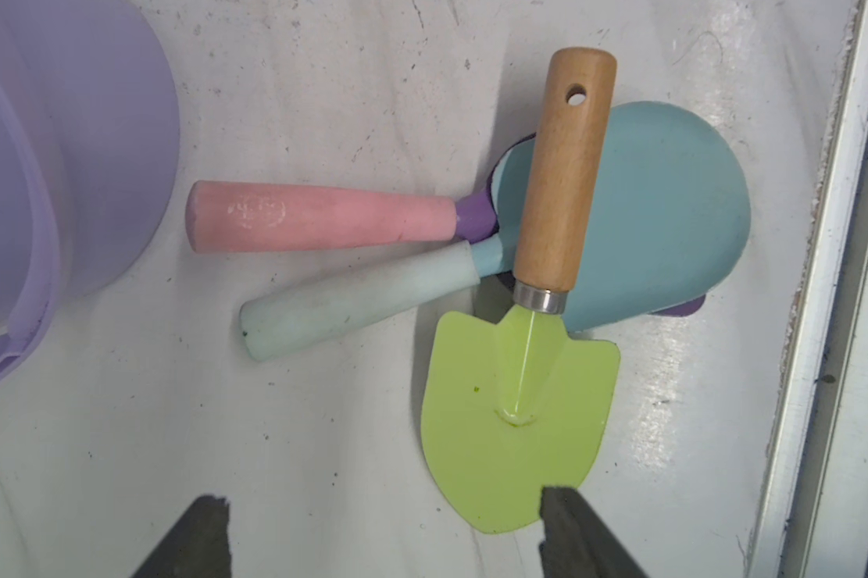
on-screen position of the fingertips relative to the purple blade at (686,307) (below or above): Below.
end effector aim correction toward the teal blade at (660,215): Right by 10.6 centimeters, then up by 0.2 centimeters.
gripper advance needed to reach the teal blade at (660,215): 10.8 centimeters.
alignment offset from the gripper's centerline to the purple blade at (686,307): Right by 11.9 centimeters, then down by 2.9 centimeters.
